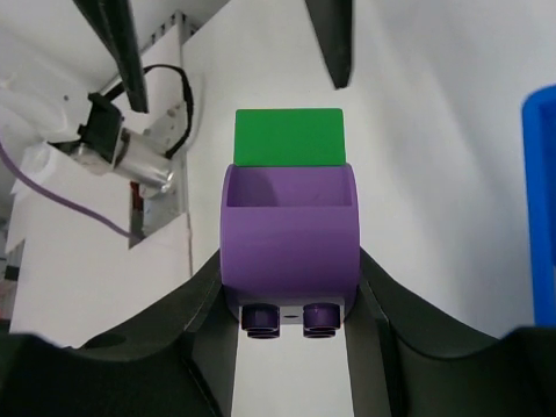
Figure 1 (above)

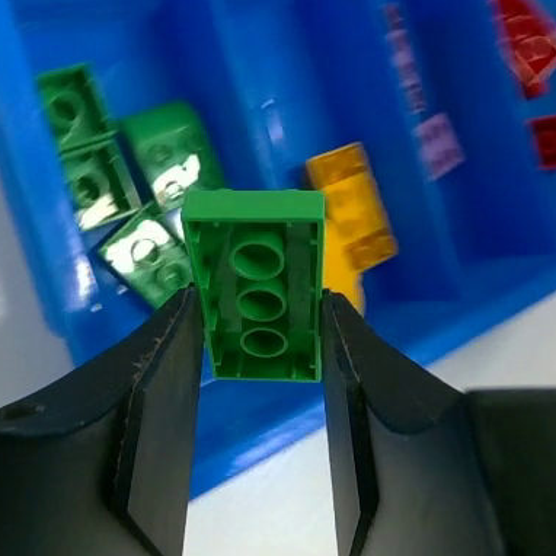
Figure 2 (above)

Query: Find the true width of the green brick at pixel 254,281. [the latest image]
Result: ~3.0 cm
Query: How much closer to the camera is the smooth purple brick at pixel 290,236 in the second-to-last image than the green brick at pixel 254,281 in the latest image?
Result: 3.3 cm
